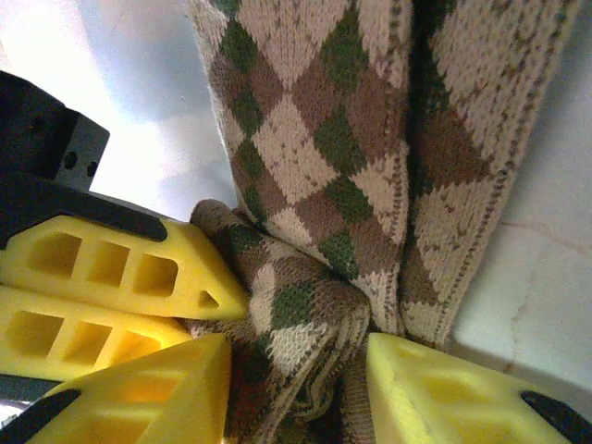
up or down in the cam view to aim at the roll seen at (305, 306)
up
